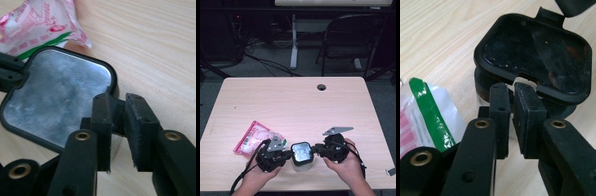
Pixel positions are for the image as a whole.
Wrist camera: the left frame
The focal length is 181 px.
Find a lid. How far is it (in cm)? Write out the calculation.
Location: (58, 96)
Edge pixels: (30, 140), (83, 56)
Span in the image = √((83 − 30)² + (140 − 56)²) = 99 px
Physical span ≈ 7.8 cm
Distance from the camera = focal length × physical span ÷ span in the image = 181 × 7.8 ÷ 99 = 14.3 cm
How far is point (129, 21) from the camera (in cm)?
27.0
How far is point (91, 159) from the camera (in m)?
0.059
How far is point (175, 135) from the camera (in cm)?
7.2
